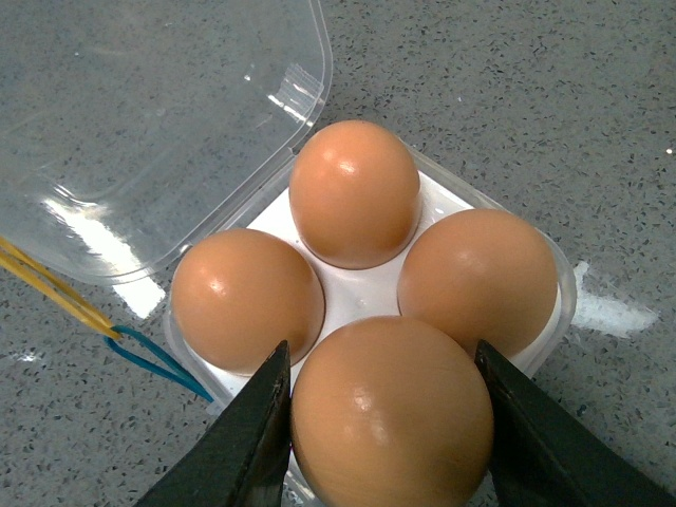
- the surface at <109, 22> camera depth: 9.8 inches.
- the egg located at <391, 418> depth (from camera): 2.7 inches.
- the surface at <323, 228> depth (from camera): 4.6 inches.
